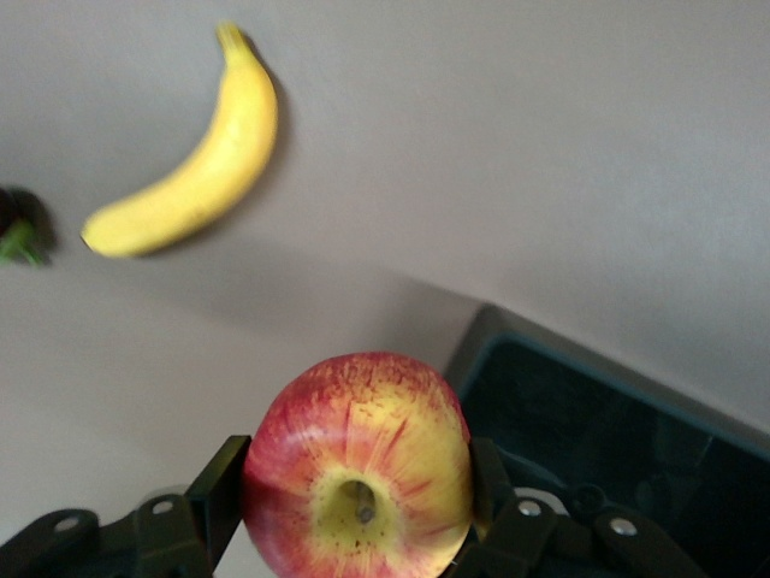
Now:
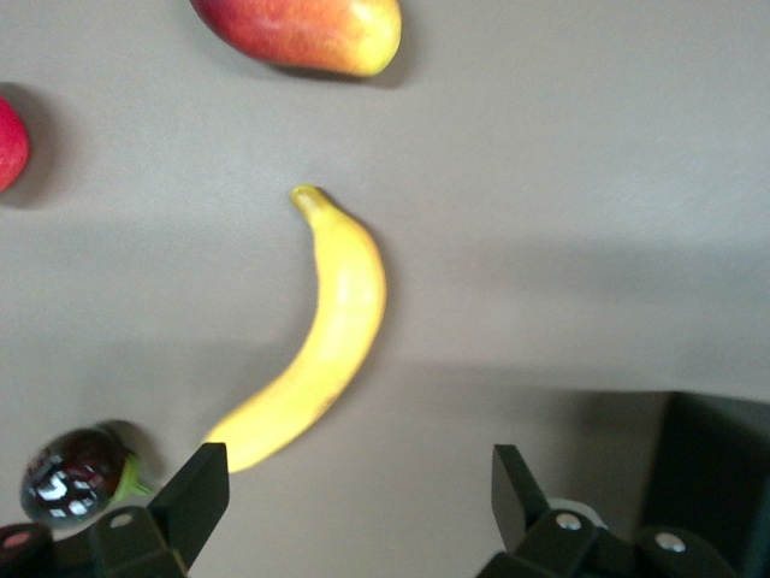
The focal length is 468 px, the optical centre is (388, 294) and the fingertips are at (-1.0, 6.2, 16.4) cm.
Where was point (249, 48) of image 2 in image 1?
out of view
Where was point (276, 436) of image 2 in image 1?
[145, 231]
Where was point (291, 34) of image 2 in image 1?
out of view
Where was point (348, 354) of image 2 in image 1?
[225, 179]
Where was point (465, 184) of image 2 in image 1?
[368, 72]
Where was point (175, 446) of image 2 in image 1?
[69, 226]
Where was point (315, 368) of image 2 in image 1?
[195, 182]
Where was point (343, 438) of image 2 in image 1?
[210, 260]
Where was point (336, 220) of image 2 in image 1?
[246, 63]
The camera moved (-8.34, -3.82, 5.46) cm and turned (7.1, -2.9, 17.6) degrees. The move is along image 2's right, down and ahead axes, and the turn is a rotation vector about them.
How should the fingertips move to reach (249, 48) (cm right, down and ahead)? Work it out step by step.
Same point in image 1: out of view, so can't triangulate
Depth: about 24.8 cm
Right of the camera = (x - centre x) * depth / focal length = (249 - 388) * 24.8 / 468 = -7.4 cm
Down from the camera = (y - centre y) * depth / focal length = (48 - 294) * 24.8 / 468 = -13.0 cm
From the fingertips = (right, down, depth) - fingertips = (-7.4, -13.0, 24.8) - (-1.0, 6.2, 16.4) = (-6.4, -19.2, 8.4) cm
Between the fingers? no
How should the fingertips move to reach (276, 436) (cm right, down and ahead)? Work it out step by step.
Same point in image 1: (145, 231)
Lens distortion: small
Corrected for the turn = (145, 231) rotated by (-7.1, 2.9, -17.6) degrees = (175, 360)
Disparity in x = 175 - 276 = -101 px
Pixels from centre = 175 - 388 = -213 px
Depth = (focal length * move right - pixels from centre * move ahead) / disparity = (468 * (-8.34) - (-213) * 5.46) / (-101) = (-3903.12 - (-1162.98)) / (-101) = -2740.14 / (-101) = 27.1 cm
Right of the camera = (x - centre x) * depth / focal length = (276 - 388) * 27.1 / 468 = -6.5 cm
Down from the camera = (y - centre y) * depth / focal length = (436 - 294) * 27.1 / 468 = 8.2 cm
From the fingertips = (right, down, depth) - fingertips = (-6.5, 8.2, 27.1) - (-1.0, 6.2, 16.4) = (-5.5, 2.0, 10.7) cm
Between the fingers? no
